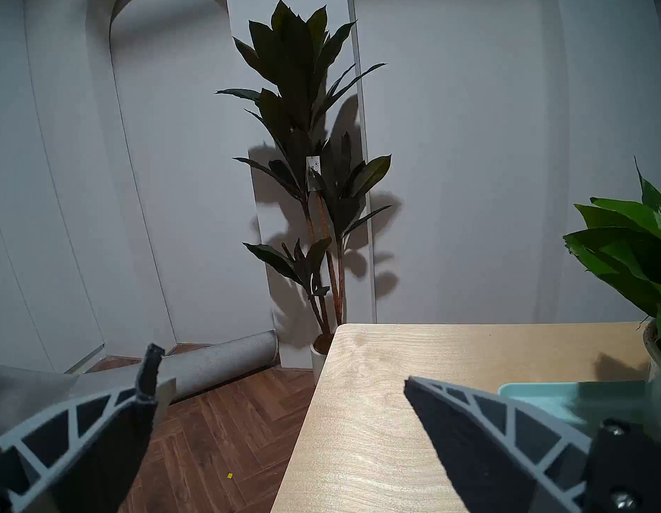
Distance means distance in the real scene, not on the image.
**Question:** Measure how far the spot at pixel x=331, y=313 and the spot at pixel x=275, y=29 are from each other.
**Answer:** I'd say 120.8 cm.

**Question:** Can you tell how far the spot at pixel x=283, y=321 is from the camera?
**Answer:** Somewhere near 176.9 cm.

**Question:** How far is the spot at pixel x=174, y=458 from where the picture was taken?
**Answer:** About 126.3 cm.

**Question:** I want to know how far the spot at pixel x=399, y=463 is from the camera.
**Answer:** About 30.4 cm from the camera.

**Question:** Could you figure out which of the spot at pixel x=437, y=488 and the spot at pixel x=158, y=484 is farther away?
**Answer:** The spot at pixel x=158, y=484, by depth.

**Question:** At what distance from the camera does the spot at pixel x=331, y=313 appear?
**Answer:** It's about 170.0 cm away.

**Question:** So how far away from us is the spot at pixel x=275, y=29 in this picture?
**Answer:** Roughly 103.1 cm.

